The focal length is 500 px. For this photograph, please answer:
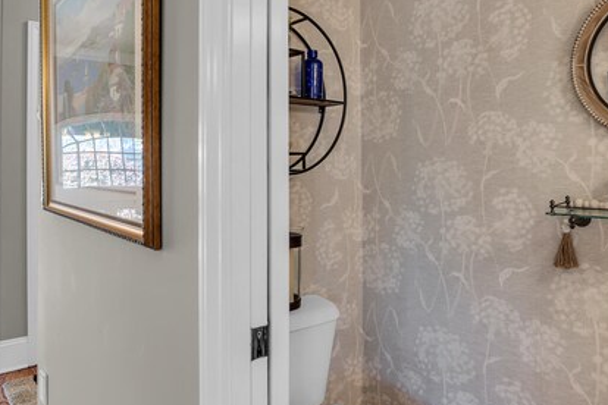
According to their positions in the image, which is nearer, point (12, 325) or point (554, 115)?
point (554, 115)

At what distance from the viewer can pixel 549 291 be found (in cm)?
158

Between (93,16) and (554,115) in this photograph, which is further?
(554,115)

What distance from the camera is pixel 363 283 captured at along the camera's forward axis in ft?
7.04

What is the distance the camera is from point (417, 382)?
1.97 metres

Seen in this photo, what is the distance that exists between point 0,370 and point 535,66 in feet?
10.1

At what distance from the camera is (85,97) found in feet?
4.46

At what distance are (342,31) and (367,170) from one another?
1.95 ft

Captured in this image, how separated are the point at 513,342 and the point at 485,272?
0.77 ft

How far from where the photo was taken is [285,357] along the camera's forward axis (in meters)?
0.93

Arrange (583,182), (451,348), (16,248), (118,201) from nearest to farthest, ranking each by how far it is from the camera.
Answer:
(118,201) < (583,182) < (451,348) < (16,248)

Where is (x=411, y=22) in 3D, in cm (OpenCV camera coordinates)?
(42, -70, 188)

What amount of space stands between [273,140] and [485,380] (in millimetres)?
1322

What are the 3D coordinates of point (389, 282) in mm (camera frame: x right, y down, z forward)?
(346, 318, 2037)

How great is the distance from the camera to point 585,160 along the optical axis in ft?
4.84

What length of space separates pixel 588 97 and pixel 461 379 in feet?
3.42

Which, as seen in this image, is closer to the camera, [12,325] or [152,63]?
[152,63]

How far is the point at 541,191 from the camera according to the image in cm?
158

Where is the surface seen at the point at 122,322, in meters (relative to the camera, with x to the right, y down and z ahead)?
(-0.44, 0.28, 1.21)

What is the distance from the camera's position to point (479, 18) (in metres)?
1.68

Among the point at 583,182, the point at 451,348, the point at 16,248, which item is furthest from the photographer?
the point at 16,248

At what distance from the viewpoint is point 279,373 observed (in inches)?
36.3

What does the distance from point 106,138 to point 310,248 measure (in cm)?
96
